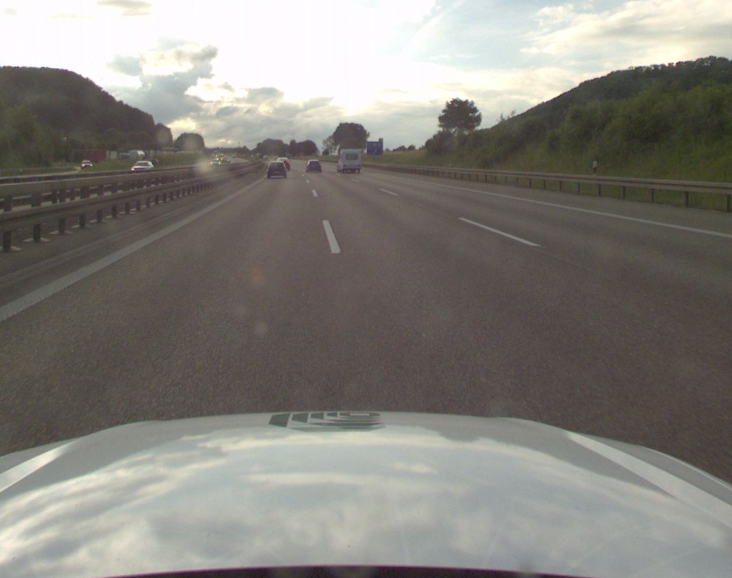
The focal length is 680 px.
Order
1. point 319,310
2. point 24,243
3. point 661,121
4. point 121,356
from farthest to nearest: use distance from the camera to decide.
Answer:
1. point 661,121
2. point 24,243
3. point 319,310
4. point 121,356

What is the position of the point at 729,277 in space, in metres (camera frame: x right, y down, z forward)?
(4.33, -0.19, 8.65)

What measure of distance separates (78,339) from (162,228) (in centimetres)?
978

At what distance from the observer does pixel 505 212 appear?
60.9 feet

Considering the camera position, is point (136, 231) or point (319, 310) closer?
point (319, 310)

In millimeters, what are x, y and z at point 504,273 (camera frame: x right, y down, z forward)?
(1755, -243, 9044)

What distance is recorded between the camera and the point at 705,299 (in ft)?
24.3

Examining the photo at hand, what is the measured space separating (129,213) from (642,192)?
59.1ft

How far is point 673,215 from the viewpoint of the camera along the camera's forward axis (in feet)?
56.1

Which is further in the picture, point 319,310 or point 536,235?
point 536,235

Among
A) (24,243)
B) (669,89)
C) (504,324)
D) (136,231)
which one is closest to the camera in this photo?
(504,324)

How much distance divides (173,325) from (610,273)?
5.59 meters

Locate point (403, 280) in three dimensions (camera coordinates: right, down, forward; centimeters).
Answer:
(42, -13, 855)

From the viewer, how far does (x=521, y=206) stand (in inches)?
792

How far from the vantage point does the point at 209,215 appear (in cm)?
1865

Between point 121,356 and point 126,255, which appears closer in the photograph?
point 121,356

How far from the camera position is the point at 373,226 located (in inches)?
597

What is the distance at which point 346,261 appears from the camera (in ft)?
33.2

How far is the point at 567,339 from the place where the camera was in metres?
5.89

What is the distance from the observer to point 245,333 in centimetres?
617

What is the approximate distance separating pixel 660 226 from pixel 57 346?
41.7 ft

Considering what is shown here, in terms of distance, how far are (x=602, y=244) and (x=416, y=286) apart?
5.13 m

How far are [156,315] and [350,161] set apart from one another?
64.5 meters
